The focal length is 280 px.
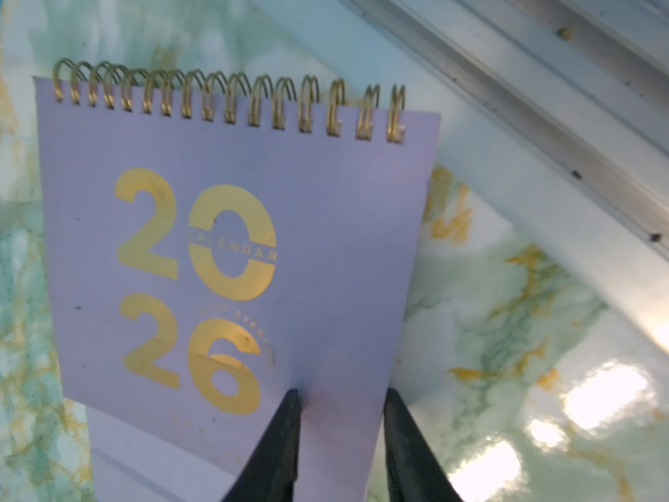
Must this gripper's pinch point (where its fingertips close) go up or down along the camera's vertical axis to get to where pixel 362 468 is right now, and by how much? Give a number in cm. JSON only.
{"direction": "down", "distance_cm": 2.0}

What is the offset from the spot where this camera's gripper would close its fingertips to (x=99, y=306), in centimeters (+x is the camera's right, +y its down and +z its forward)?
(-9.8, -2.8, 2.0)

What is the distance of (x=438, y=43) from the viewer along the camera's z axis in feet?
0.248

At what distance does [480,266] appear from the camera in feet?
0.266

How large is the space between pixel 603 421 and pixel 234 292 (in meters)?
0.113

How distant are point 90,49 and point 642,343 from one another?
209mm

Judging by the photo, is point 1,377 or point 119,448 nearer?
point 119,448

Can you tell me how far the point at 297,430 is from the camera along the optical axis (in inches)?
3.51

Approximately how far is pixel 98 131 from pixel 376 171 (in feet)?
0.320

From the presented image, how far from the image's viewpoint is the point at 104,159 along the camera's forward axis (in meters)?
0.098

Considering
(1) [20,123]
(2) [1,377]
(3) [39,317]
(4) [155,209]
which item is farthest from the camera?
(2) [1,377]

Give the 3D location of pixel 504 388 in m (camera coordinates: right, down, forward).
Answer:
(0.051, 0.038, 0.084)

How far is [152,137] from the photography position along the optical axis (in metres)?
0.090

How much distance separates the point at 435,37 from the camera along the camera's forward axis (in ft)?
0.248

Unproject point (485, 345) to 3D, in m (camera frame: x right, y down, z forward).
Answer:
(0.045, 0.026, 0.084)

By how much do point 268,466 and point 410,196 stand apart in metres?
0.069

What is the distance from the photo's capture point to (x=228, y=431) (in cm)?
11.2

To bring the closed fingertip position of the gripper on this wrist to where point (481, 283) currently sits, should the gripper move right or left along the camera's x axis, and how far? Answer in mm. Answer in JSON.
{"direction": "right", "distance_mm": 42}

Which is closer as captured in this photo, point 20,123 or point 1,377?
point 20,123

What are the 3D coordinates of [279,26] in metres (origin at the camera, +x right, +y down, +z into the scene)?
(-0.017, -0.067, 0.088)

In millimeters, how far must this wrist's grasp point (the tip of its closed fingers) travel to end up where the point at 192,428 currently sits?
66

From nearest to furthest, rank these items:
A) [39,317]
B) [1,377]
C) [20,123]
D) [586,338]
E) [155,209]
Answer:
1. [586,338]
2. [155,209]
3. [20,123]
4. [39,317]
5. [1,377]

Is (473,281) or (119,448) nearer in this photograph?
(473,281)

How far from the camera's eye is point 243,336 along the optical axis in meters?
0.098

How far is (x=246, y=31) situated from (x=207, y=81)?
0.020 m

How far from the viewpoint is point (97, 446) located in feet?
0.506
